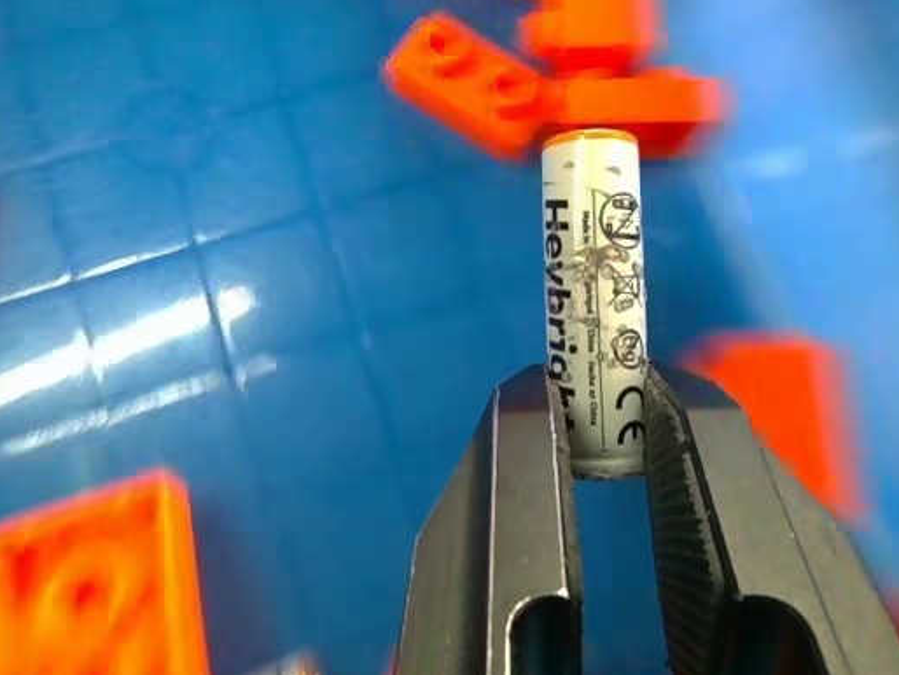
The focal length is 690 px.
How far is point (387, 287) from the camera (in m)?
0.136
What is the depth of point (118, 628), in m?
0.096
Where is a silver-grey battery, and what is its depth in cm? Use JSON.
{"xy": [595, 301], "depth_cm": 9.3}
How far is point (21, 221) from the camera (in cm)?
13.6
